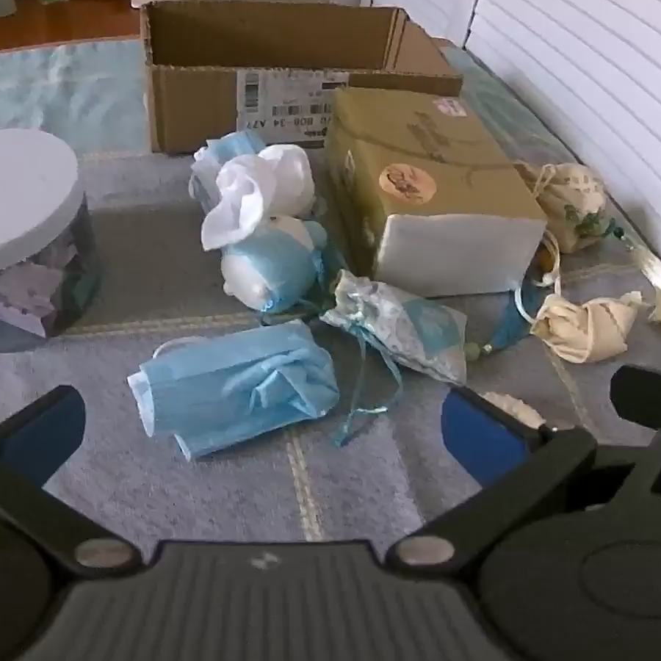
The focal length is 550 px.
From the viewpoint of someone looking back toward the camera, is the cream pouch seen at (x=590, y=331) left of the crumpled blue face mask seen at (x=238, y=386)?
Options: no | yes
yes
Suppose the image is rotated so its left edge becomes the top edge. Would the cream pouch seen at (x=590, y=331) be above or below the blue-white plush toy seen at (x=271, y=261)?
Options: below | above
below
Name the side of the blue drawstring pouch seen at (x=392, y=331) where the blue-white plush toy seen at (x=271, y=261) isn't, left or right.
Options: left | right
right
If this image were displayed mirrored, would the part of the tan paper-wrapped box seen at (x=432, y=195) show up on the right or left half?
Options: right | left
left
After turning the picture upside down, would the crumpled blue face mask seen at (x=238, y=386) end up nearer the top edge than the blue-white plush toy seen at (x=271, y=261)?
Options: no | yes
yes
